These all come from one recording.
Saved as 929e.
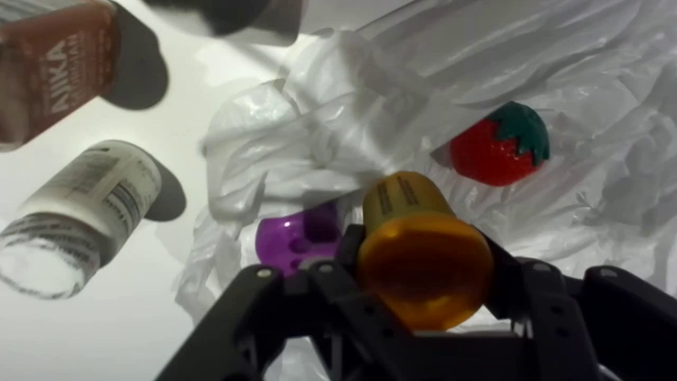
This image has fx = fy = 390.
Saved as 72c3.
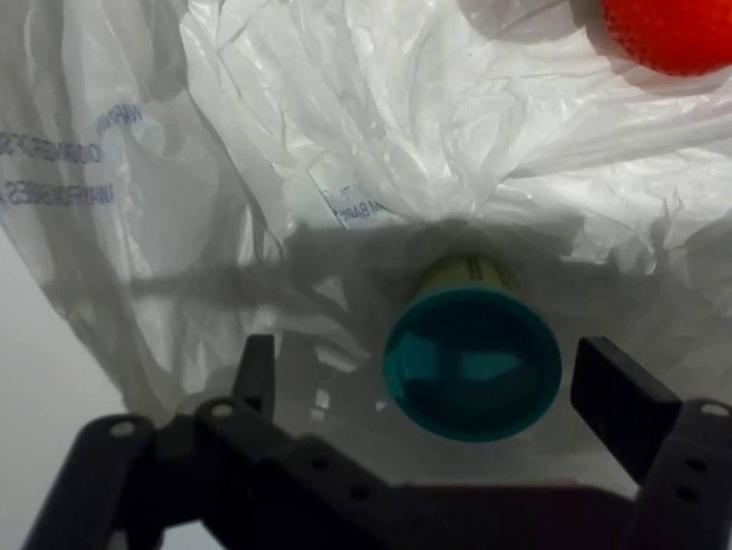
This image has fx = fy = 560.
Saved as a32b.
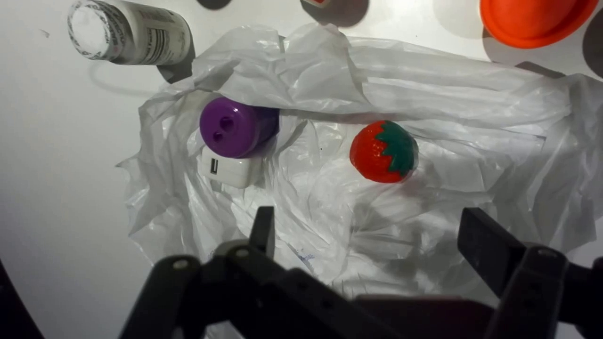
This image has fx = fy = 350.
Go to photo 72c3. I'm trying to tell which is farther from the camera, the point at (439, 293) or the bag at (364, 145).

bag at (364, 145)

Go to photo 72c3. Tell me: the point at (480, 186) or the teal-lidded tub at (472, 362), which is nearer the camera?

teal-lidded tub at (472, 362)

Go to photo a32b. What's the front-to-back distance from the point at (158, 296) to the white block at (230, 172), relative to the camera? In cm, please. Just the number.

18.7

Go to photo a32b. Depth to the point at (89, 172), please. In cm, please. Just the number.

41.2

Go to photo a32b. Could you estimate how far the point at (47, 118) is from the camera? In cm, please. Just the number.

41.2

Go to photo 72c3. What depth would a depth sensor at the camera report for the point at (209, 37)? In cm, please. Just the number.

19.0

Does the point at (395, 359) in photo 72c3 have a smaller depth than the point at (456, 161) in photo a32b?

yes

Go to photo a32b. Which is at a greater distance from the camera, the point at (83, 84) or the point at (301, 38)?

point at (83, 84)

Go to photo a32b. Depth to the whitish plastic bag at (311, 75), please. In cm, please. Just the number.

22.1

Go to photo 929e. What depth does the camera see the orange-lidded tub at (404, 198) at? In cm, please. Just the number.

15.9

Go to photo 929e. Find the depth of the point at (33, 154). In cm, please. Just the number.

23.1

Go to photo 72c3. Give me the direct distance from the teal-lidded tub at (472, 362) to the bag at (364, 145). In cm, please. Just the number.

8.4

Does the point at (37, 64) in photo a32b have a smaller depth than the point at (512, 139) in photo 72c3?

no

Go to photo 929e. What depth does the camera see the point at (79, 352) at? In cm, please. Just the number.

34.7

